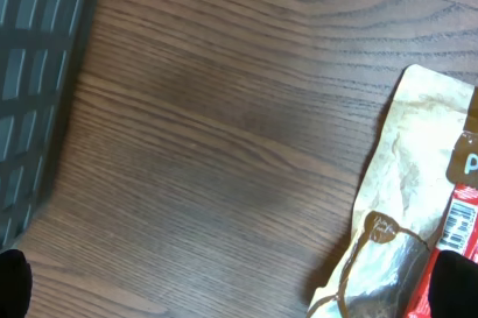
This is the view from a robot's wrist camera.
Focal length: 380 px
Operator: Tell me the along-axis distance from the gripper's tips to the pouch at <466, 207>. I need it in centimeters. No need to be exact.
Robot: Roughly 12 cm.
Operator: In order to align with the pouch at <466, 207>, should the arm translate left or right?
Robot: Should be right.
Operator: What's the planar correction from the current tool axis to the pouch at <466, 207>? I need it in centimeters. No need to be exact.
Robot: The gripper should go 15 cm right and 7 cm down.
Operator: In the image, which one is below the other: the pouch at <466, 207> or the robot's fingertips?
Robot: The robot's fingertips appear below the pouch at <466, 207> in the image.
